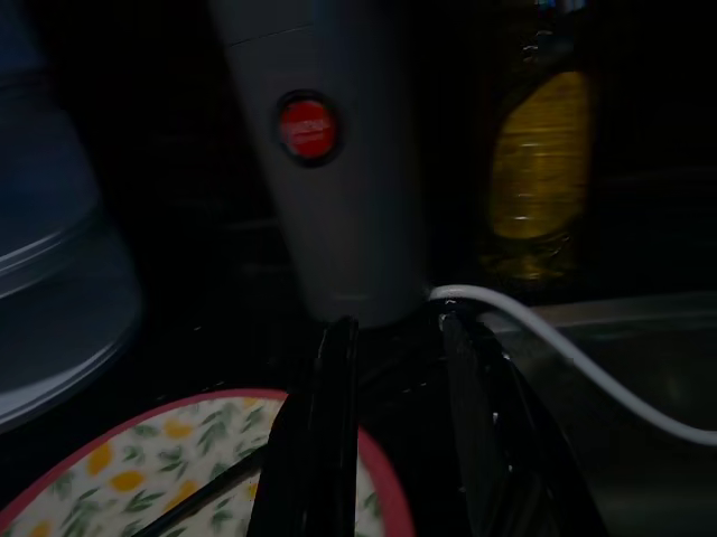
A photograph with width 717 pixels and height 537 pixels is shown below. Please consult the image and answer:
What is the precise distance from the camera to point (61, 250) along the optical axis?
1.066 ft

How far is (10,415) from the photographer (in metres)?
0.314

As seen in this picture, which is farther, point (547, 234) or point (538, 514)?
point (547, 234)

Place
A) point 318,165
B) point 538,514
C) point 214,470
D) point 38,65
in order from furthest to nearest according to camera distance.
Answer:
point 38,65 > point 318,165 > point 214,470 > point 538,514

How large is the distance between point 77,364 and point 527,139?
1.271 ft

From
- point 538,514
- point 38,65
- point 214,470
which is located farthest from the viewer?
point 38,65

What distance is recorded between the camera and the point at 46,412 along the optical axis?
0.332 m

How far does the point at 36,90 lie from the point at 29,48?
2.8cm

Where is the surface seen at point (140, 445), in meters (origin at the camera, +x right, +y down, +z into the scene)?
(-0.134, 0.111, 0.272)

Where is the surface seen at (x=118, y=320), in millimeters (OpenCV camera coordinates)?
(-204, 49, 378)

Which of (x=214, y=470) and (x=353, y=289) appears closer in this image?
(x=214, y=470)

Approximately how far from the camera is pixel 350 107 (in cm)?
27.6

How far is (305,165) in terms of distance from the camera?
29.7 cm

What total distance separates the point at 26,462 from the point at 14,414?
0.132 ft

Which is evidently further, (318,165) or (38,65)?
(38,65)

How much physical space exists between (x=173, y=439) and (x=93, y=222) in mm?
187

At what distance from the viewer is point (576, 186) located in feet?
1.200

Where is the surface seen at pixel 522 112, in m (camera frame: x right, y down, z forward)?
(0.121, -0.114, 0.344)

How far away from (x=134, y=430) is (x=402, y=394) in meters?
0.170

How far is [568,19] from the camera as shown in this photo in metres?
0.308

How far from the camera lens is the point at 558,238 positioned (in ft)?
1.277

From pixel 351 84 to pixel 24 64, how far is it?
24.9 cm

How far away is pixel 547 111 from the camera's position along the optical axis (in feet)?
1.113
